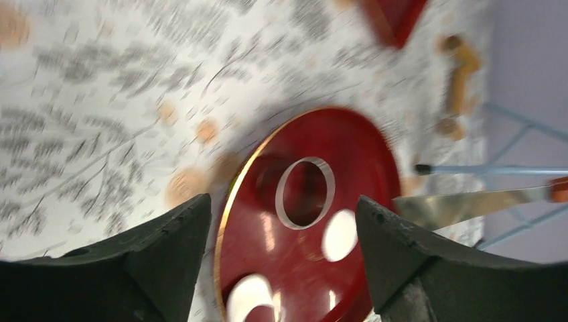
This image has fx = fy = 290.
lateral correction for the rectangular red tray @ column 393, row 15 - Right
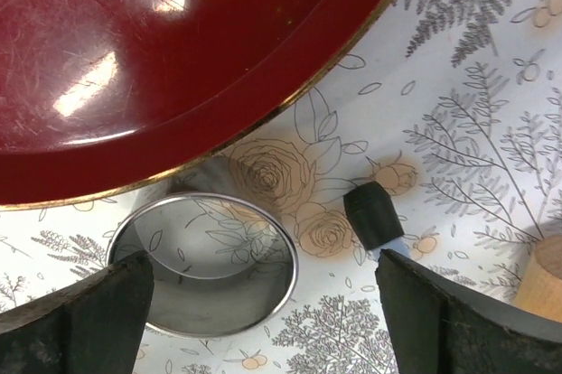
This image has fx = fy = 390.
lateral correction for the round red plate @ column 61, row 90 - Left
